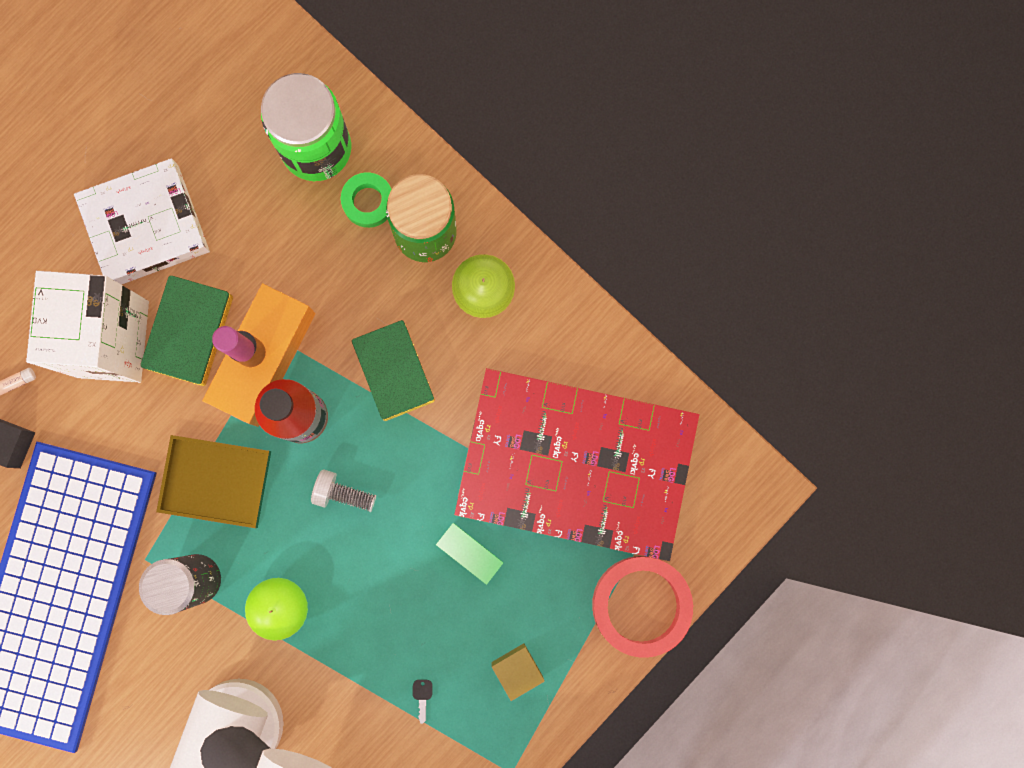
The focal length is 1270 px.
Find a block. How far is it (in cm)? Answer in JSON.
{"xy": [280, 343], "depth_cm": 132.1}
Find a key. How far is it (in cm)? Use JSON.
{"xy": [422, 696], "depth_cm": 134.2}
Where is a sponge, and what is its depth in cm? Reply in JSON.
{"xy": [393, 370], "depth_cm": 134.7}
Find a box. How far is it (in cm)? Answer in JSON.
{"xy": [142, 222], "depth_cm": 135.6}
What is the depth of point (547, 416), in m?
1.357
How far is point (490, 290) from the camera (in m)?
1.327
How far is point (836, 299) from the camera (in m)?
2.294
